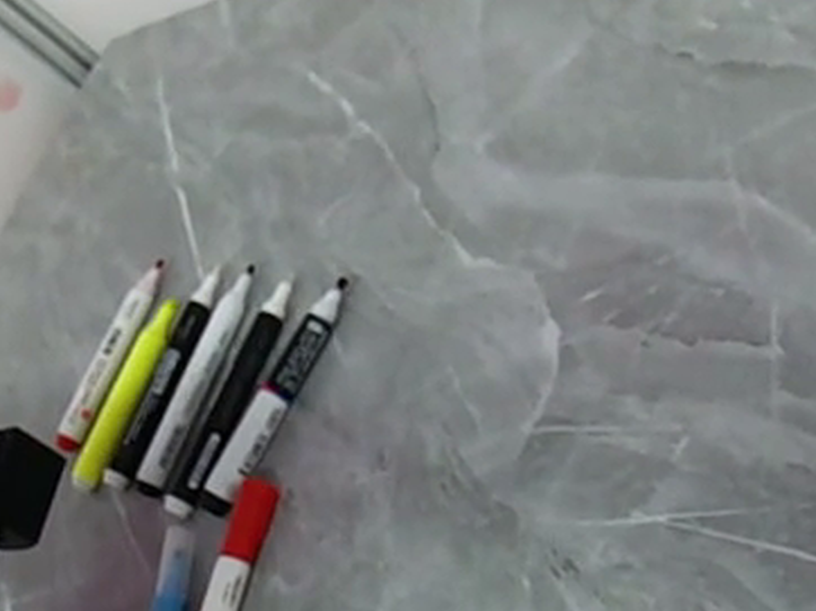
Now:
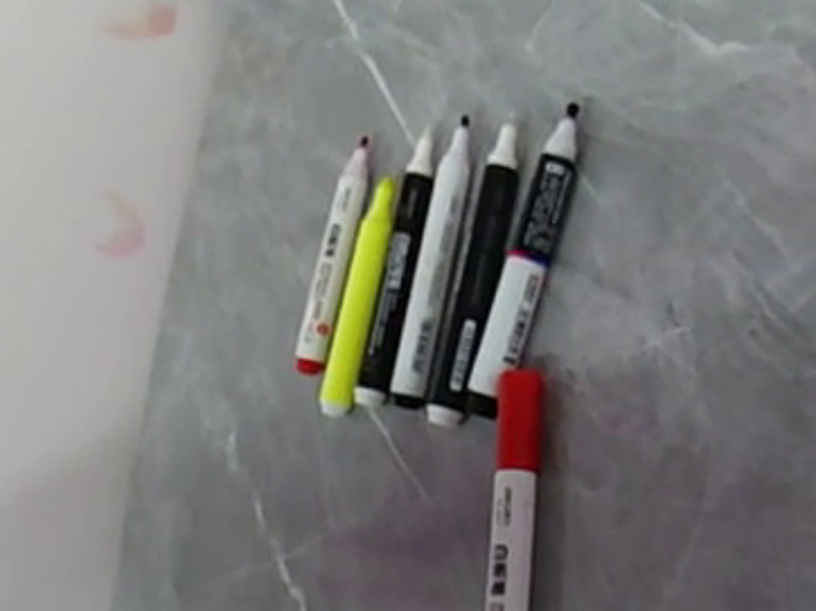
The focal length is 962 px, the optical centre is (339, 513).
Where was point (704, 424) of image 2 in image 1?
[389, 549]
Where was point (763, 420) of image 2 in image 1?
[436, 552]
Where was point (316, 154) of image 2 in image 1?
[113, 262]
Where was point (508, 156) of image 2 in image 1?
[278, 308]
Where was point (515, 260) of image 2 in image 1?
[264, 393]
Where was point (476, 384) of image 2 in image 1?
[211, 486]
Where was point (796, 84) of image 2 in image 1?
[527, 303]
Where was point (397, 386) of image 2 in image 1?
[142, 475]
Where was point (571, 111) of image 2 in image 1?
[340, 284]
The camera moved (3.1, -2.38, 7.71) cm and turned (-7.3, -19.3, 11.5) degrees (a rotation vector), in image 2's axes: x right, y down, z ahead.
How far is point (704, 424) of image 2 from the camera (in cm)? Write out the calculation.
In image 1: (389, 549)
Lens distortion: too large to triangulate
Estimated depth ≈ 29.1 cm
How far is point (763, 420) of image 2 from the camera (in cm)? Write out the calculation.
In image 1: (436, 552)
Lens distortion: too large to triangulate
Estimated depth ≈ 27.1 cm
